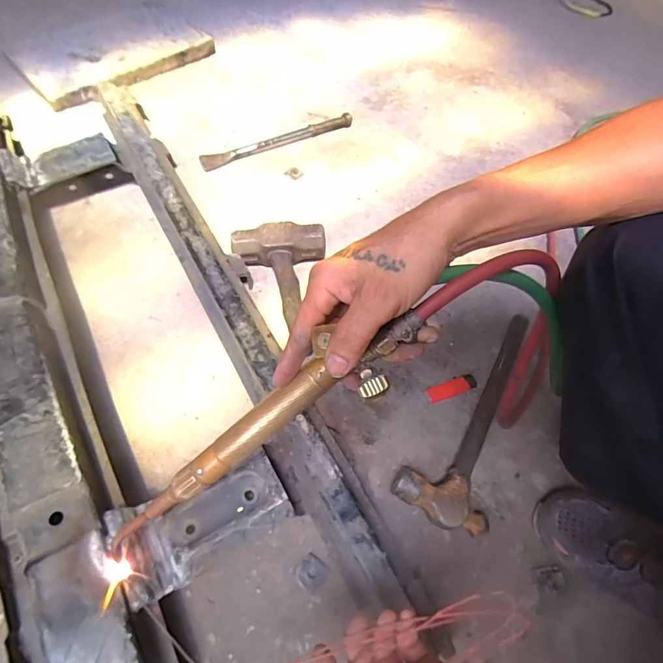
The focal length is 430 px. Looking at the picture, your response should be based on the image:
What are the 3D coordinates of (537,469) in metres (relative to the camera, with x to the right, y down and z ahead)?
(0.280, 0.188, 0.591)

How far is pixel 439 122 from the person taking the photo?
1031 millimetres

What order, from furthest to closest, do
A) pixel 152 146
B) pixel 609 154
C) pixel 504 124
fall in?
1. pixel 504 124
2. pixel 152 146
3. pixel 609 154

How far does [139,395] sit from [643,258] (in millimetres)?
605

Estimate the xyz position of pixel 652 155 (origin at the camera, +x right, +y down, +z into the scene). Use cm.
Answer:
(20.5, -11.2, 27.7)

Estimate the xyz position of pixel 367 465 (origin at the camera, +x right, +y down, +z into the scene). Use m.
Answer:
(0.049, 0.180, 0.583)

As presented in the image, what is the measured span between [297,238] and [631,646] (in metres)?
0.678

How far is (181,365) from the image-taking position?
652mm

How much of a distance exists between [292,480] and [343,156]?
0.699 metres

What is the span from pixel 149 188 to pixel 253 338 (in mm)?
380

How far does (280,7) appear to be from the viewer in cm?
134.8

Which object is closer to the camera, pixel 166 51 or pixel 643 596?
pixel 643 596

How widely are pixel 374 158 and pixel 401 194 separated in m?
0.123

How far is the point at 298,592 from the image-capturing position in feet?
1.647

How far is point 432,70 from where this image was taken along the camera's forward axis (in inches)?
44.56

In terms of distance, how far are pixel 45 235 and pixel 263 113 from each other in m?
0.563

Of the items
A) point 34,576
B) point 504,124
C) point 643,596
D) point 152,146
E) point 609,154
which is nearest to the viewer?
point 609,154

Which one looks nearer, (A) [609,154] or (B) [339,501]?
(A) [609,154]

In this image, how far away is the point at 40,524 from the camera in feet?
1.421

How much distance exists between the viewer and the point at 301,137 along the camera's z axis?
0.948 m

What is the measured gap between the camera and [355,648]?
0.344 metres

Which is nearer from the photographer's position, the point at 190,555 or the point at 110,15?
the point at 190,555

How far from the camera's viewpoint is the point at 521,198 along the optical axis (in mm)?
288
